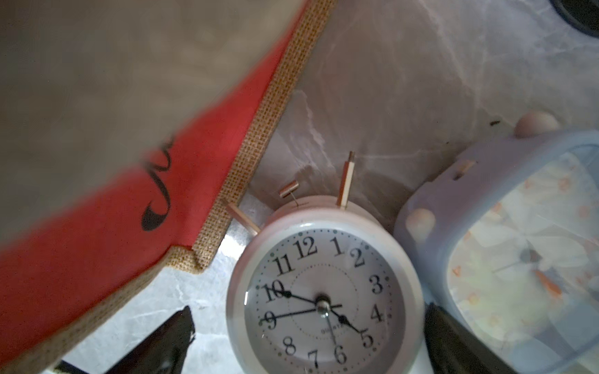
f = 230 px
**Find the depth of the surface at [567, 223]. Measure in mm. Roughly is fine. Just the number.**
98

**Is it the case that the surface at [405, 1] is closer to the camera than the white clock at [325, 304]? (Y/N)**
N

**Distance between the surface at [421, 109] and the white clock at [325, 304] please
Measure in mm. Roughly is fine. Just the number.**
110

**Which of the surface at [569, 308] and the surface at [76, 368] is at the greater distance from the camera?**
surface at [76, 368]

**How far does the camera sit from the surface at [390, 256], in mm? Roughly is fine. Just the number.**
91

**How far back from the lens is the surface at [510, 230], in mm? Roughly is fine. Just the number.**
98

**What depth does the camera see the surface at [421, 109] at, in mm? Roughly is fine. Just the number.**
131

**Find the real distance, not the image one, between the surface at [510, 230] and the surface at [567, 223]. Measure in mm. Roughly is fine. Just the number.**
25

